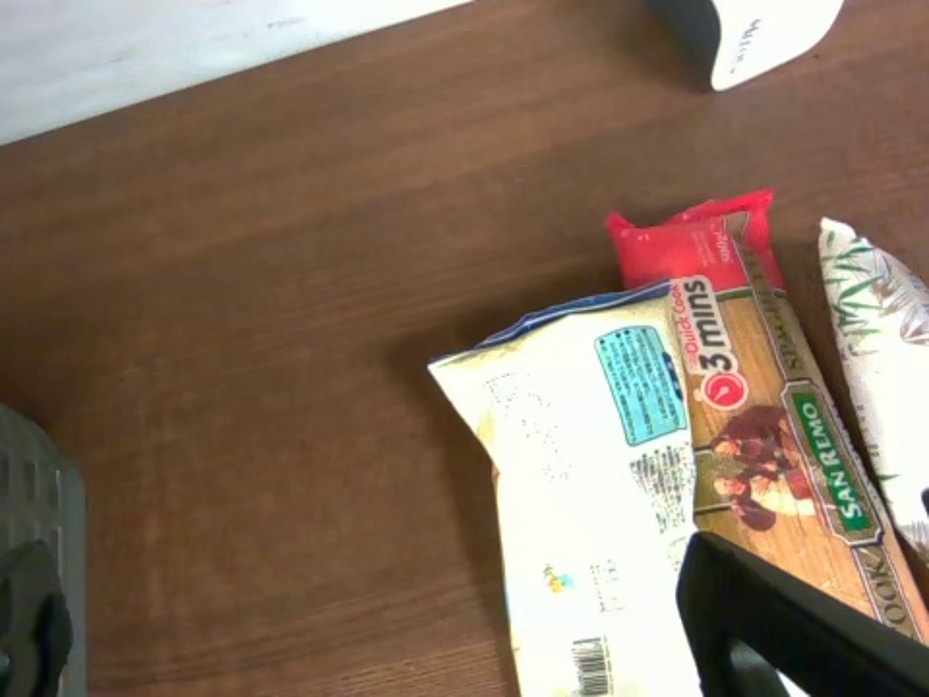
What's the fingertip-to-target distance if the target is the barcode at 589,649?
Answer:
26.0 cm.
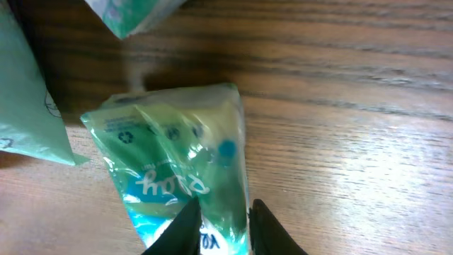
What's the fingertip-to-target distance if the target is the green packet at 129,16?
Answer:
7.7 cm.
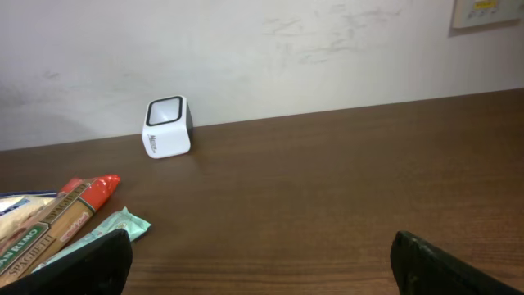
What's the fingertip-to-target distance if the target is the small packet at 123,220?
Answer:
29.9 cm.
